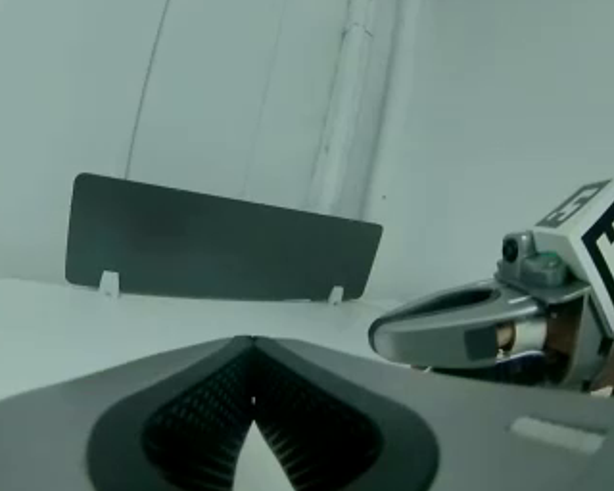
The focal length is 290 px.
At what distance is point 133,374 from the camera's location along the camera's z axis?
0.068m

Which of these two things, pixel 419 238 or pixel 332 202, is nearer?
pixel 332 202

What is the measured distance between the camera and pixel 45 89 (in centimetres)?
40.0

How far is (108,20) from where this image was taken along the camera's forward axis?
42.2cm

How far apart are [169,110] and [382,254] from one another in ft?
2.536

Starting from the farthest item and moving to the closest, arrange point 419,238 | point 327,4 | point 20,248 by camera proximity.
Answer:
point 419,238 → point 327,4 → point 20,248

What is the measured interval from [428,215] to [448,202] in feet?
0.251

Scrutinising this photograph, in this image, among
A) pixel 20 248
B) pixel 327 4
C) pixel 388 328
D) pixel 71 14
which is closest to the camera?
pixel 388 328

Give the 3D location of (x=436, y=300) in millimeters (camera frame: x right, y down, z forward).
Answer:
(96, 42, 216)

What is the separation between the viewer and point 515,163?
76.9 centimetres

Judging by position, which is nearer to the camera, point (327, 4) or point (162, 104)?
point (162, 104)

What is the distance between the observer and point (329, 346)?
64.7 cm

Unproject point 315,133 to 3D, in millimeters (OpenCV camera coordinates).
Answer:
(32, -328, 815)

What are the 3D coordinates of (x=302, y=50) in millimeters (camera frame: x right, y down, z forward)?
(4, -549, 712)

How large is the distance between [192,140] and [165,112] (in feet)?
0.314

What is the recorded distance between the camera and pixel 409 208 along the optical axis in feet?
3.220

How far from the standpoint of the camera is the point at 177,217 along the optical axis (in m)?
0.549

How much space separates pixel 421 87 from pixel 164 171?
0.872 meters

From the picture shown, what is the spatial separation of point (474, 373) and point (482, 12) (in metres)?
1.179

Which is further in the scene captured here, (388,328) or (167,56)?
(167,56)

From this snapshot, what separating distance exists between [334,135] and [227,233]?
1.296 ft

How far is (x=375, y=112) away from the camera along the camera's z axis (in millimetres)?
905

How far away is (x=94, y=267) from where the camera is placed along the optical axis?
19.29 inches
